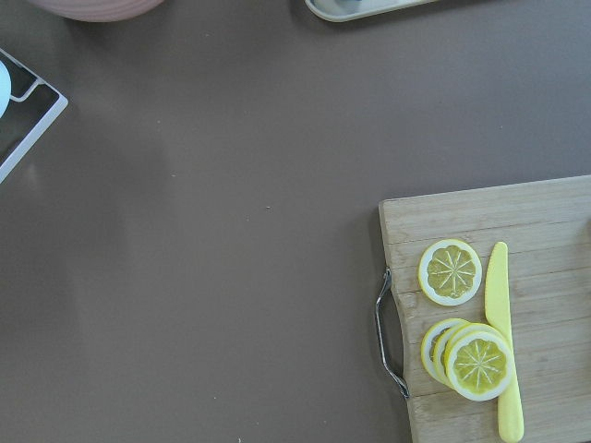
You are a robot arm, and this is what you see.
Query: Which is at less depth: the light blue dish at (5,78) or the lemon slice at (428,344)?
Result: light blue dish
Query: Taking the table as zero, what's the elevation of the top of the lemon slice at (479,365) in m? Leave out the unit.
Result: 0.033
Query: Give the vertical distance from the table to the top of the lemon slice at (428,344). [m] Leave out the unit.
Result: 0.022
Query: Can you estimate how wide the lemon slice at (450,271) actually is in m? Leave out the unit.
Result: 0.057
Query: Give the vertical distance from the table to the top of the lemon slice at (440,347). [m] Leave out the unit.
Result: 0.027
